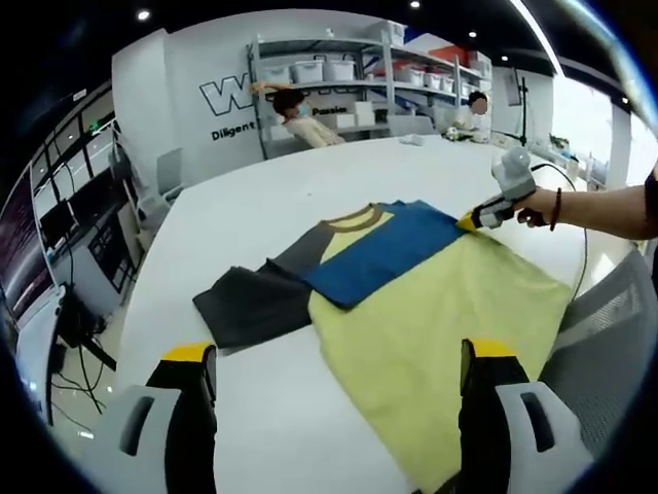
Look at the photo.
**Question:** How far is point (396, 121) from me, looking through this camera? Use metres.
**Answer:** ~1.270 metres

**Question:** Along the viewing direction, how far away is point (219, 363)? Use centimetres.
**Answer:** ~20.8 centimetres

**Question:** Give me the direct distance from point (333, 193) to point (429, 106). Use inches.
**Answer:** ~152.9 inches

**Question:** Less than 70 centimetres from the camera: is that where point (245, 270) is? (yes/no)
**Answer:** yes

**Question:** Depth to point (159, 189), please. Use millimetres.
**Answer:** ~1585 millimetres

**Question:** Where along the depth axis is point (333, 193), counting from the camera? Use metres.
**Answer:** ~0.549 metres

